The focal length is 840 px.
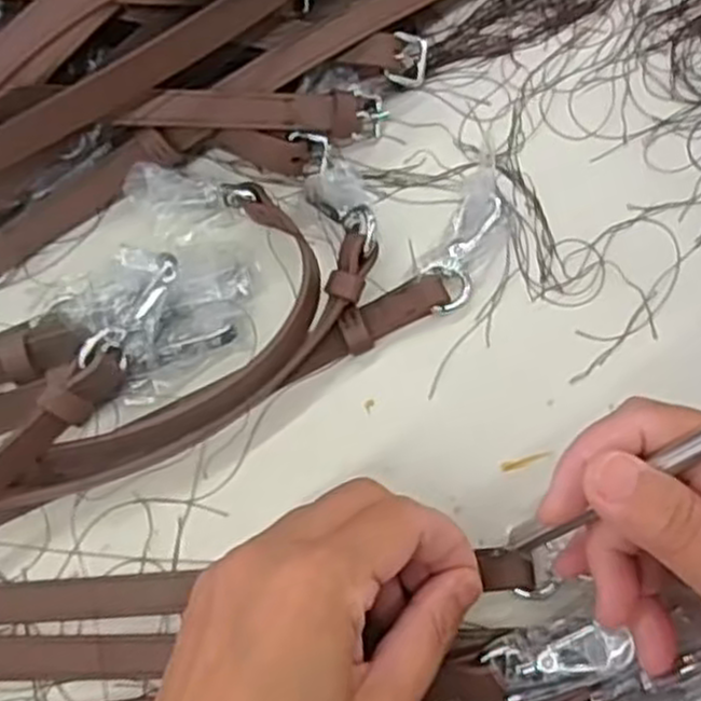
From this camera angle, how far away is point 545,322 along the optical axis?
0.34 meters

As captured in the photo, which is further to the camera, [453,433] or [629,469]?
[453,433]

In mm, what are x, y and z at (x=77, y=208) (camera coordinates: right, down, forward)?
(-119, -63, 387)

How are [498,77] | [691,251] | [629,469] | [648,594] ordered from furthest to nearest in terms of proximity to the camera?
1. [498,77]
2. [691,251]
3. [648,594]
4. [629,469]

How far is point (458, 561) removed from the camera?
289mm

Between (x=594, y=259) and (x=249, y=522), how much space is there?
6.90 inches

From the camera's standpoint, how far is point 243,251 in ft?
1.20

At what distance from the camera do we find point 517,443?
1.073 ft

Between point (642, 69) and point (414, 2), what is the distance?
0.352 ft

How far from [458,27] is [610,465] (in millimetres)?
239

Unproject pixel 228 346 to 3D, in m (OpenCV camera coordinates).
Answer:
(-0.049, -0.002, 0.357)

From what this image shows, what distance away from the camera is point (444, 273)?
34.4 cm

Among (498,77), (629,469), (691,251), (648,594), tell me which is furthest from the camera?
(498,77)

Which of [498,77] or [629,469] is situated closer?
[629,469]

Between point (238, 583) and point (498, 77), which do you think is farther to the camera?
point (498, 77)

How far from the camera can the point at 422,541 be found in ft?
0.90

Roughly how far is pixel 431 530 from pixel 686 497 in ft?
0.28

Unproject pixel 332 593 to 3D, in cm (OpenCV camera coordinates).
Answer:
(-0.4, 7.0, 24.9)

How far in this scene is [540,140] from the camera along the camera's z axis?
363 millimetres

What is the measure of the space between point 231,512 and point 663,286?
0.20 m

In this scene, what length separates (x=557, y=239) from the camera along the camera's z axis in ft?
1.14

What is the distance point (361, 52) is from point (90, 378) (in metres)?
0.18

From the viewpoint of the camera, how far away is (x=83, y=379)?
331 millimetres
